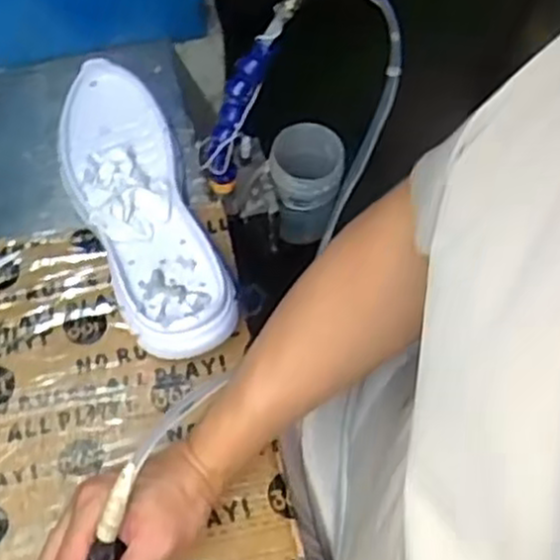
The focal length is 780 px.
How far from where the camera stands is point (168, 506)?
0.501m

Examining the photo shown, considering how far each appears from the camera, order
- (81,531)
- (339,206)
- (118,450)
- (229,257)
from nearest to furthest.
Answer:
(81,531), (118,450), (229,257), (339,206)

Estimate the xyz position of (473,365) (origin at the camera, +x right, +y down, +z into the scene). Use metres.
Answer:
(0.071, 0.031, 0.287)

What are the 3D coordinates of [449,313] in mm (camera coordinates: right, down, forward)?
(65, 13, 300)

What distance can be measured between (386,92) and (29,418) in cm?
39.0

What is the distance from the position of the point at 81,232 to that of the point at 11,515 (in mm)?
234

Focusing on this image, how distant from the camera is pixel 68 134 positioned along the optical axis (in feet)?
2.248

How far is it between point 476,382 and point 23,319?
1.452 ft

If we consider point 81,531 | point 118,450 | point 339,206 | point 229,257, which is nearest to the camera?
point 81,531

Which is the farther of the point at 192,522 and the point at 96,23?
the point at 96,23

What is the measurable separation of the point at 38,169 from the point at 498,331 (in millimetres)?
537

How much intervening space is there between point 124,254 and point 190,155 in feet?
0.393

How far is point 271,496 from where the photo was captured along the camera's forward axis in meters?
0.571

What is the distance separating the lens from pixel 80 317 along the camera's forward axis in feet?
2.079

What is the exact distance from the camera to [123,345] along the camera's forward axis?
2.036 feet

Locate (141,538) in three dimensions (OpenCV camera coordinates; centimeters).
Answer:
(-8.7, 16.3, 49.2)

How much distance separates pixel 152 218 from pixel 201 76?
25.0 centimetres

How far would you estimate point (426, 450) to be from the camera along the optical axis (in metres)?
0.319

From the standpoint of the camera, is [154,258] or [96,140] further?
[96,140]

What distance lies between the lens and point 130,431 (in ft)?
1.942

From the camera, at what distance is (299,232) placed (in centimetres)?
82.6

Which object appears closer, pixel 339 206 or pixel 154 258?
pixel 154 258

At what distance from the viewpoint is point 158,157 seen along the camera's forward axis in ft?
2.245
